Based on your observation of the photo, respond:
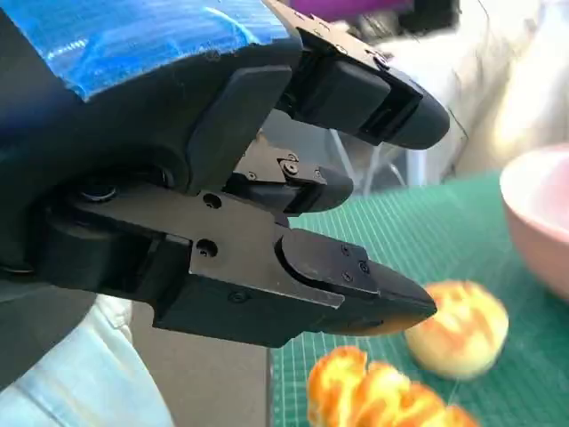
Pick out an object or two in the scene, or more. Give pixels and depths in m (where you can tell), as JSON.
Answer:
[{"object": "bun", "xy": [458, 330], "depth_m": 0.249}, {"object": "loaf", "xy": [382, 395]}]

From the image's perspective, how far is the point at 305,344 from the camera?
311 mm

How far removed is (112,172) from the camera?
0.205 feet

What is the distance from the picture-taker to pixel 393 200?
19.65 inches

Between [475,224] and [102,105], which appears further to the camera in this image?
[475,224]

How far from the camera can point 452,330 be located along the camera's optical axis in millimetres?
250

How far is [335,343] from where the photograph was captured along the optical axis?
0.306m

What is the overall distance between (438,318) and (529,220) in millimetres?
98

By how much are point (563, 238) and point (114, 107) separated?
0.287 m

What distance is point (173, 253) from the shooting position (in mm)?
63

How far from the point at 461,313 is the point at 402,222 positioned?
205 mm

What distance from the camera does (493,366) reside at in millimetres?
261

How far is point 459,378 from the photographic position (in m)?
0.257

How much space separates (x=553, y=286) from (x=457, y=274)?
85mm

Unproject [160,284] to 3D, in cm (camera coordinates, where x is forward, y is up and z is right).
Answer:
(6.7, -1.3, -2.4)

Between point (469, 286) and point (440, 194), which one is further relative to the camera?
point (440, 194)

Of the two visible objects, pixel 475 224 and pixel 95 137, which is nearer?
pixel 95 137

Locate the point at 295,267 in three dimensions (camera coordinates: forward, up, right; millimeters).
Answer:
(74, -11, 3)
